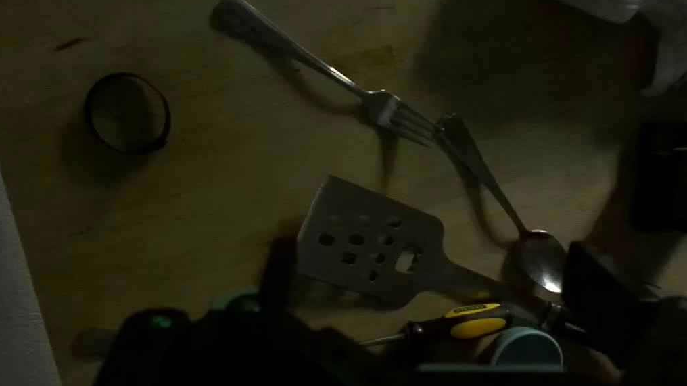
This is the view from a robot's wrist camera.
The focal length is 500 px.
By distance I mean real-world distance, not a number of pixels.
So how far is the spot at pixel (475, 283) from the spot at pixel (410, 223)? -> 91 mm.
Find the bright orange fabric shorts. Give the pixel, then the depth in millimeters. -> This photo doesn't show any bright orange fabric shorts.
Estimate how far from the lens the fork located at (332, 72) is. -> 389 mm.
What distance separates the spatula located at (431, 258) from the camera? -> 430 mm.
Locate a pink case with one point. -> I can't see the pink case here.
